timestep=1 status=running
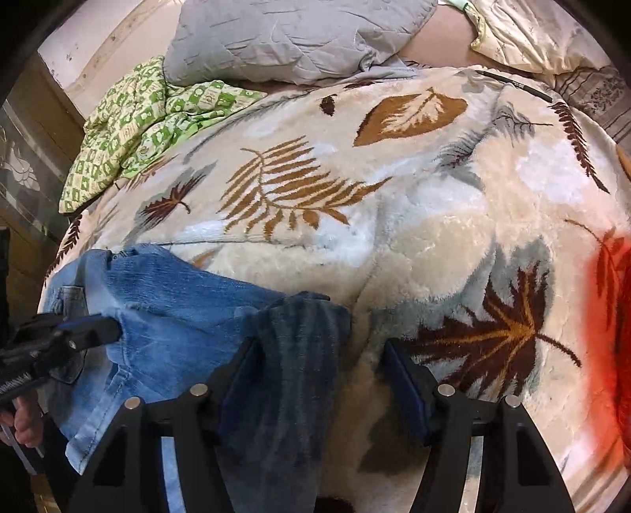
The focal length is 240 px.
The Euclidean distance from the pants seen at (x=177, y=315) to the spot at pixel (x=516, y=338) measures 19.9 cm.
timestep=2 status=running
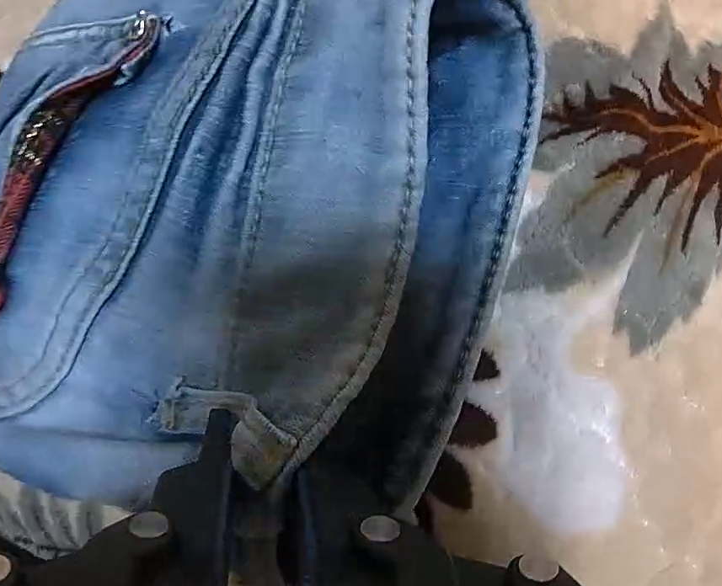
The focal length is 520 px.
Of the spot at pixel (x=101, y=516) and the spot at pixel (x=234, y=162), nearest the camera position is the spot at pixel (x=234, y=162).
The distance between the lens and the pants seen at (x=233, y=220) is 11.8 cm.
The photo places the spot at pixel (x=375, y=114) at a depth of 10.7 cm.
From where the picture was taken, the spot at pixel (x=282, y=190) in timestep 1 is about 19.8 cm away.
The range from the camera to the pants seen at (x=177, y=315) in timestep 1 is 13.3 cm.
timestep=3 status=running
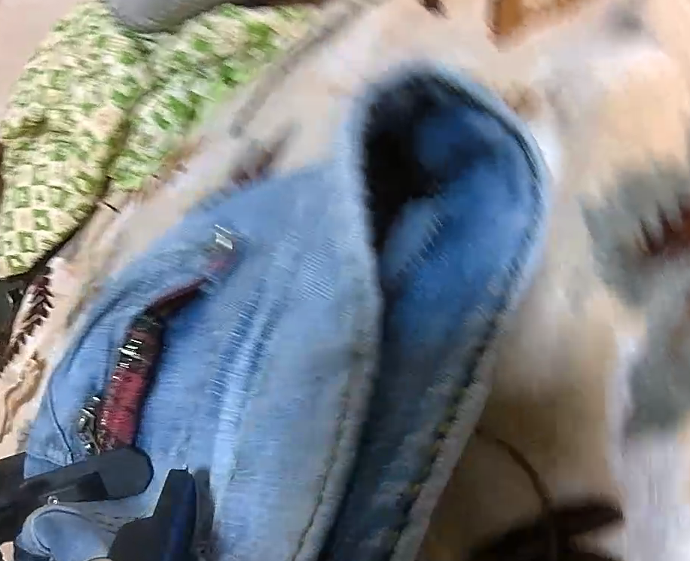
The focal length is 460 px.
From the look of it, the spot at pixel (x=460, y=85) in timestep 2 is 12.6 cm from the camera.
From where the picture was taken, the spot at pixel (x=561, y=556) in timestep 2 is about 12.3 cm away.
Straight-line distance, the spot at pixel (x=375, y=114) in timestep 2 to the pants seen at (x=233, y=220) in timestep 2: 4.1 cm.
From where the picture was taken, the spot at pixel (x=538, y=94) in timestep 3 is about 22.5 cm away.
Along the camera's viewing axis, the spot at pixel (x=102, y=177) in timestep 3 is 57.5 cm out.
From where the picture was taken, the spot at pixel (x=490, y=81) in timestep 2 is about 12.2 cm away.
